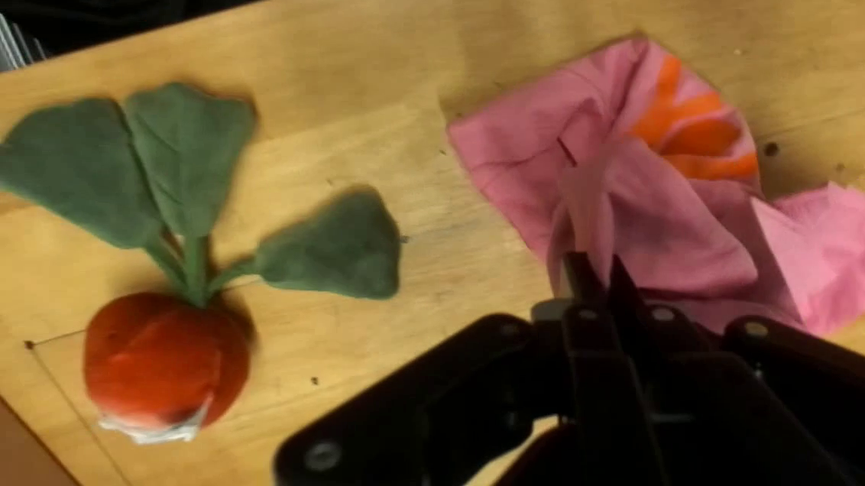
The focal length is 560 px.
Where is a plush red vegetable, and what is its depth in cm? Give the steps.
Position in the image: (164, 359)
Edges: (166, 295), (166, 429)
Size in the image = 429 - 295 = 134 px
Physical size ~ 6.8 cm
Depth = focal length * physical size / size in the image = 560 * 6.8 / 134 = 28.4 cm
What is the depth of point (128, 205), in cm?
29.0
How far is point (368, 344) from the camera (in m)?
0.36
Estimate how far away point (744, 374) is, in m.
0.10
